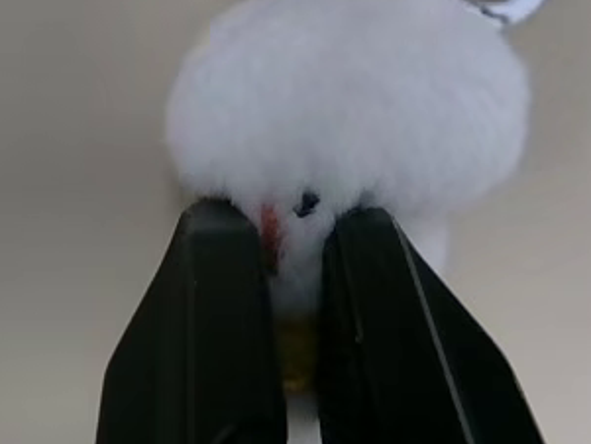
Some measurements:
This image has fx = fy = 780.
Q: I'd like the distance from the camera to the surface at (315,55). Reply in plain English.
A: From the lens, the surface at (315,55) is about 3.4 in away.
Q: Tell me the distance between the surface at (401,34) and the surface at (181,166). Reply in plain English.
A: The straight-line distance between the surface at (401,34) and the surface at (181,166) is 1.2 in.
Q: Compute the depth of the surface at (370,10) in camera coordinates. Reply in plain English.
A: Along the camera's viewing axis, the surface at (370,10) is 3.5 in out.
